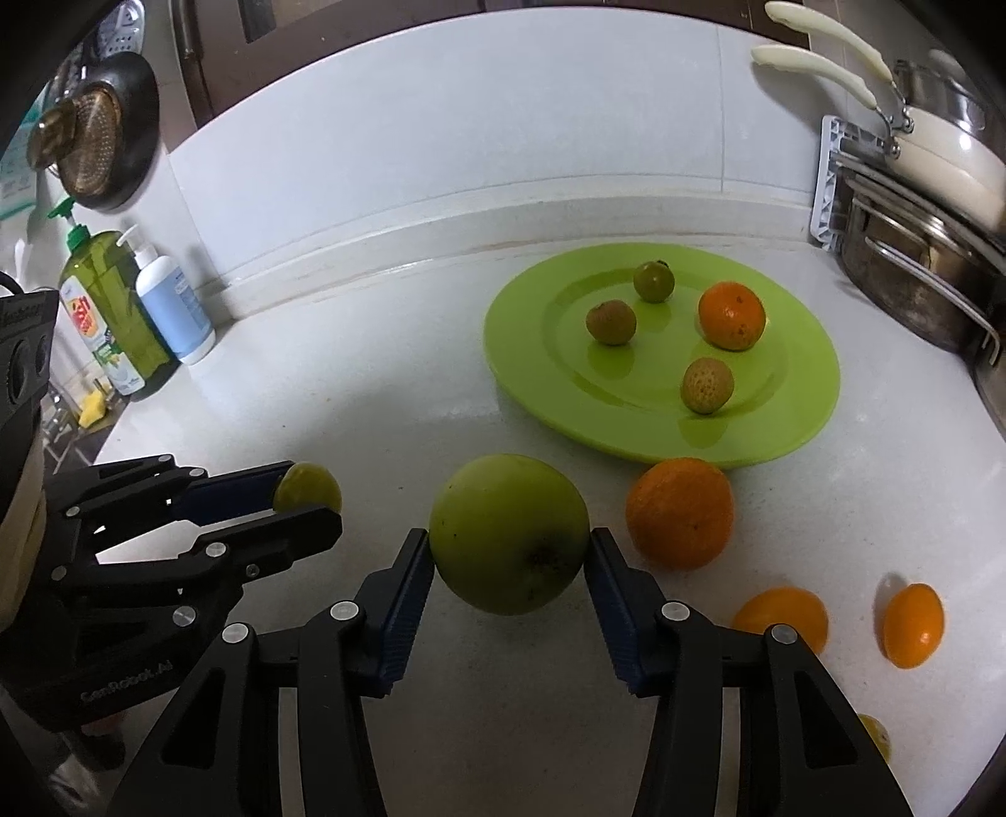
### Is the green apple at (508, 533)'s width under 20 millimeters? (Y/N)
N

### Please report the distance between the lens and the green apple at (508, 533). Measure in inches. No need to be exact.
Maybe 4 inches.

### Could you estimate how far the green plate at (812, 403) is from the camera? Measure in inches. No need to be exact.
About 6 inches.

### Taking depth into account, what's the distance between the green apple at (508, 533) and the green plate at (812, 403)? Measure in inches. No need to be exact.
7 inches

